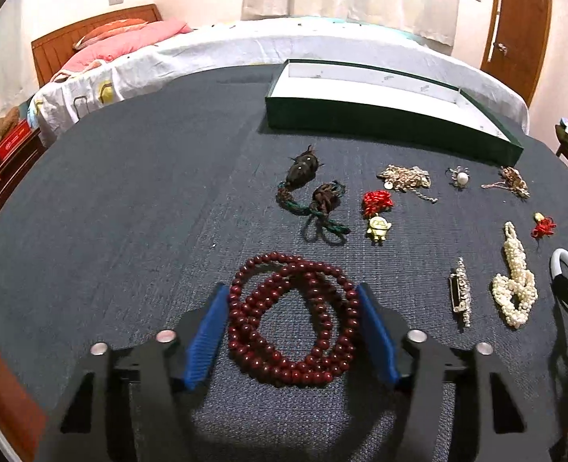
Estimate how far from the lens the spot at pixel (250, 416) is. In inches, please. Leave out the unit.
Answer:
3.3
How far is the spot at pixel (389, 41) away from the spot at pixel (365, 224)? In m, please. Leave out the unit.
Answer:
0.576
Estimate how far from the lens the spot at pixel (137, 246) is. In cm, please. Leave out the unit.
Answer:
14.4
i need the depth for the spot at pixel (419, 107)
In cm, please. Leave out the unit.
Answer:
29.1
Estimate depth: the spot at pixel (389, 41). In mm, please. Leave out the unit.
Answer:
425
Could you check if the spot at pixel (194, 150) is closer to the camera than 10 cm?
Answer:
No.
